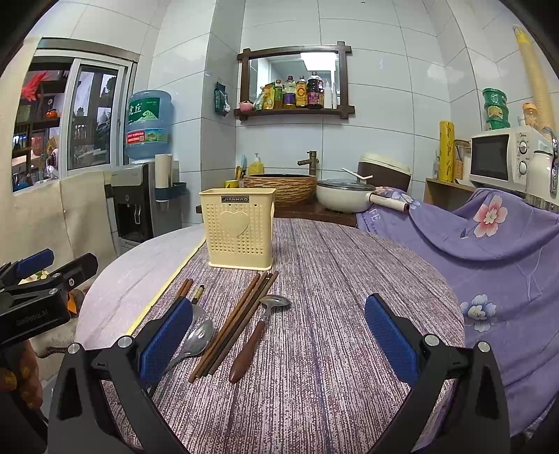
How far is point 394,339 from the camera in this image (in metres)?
0.07

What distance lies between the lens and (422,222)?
0.70 m

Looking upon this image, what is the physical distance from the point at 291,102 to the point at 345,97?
336 millimetres

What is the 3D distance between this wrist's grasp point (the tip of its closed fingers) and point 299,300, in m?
0.21

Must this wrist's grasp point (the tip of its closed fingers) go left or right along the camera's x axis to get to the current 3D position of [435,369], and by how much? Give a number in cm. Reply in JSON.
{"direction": "right", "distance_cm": 5.1}

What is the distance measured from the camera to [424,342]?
0.201 ft

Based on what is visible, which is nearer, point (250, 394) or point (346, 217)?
point (250, 394)

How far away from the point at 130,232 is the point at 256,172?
34.15 inches

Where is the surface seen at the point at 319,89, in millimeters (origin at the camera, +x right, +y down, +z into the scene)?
(236, -861, 1037)

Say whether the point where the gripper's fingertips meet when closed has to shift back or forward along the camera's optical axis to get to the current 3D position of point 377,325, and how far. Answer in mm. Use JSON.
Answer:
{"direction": "back", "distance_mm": 36}

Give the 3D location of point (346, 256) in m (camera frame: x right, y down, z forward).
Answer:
(0.158, 0.050, 0.492)

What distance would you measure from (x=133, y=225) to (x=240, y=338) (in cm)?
106.6

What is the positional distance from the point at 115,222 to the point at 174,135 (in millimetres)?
621

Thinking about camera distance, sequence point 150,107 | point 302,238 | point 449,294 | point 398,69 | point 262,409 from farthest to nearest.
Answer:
point 398,69 → point 150,107 → point 302,238 → point 449,294 → point 262,409

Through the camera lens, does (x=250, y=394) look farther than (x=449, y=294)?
No

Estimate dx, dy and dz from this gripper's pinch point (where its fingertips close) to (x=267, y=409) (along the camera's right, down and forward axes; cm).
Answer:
(-1.2, 12.6, 2.2)

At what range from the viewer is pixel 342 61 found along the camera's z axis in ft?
3.24

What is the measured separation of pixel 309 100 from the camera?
1.07 m

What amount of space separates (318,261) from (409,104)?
1272mm

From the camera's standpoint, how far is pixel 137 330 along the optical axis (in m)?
0.23

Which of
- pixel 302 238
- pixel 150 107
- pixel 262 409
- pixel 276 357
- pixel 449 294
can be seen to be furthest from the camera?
pixel 150 107

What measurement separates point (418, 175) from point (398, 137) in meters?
0.27

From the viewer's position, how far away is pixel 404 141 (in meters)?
1.09

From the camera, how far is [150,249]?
0.51 m

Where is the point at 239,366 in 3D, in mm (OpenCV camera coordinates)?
(-43, 140, 195)

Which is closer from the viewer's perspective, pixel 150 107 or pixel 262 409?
pixel 262 409

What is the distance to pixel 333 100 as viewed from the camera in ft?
3.50
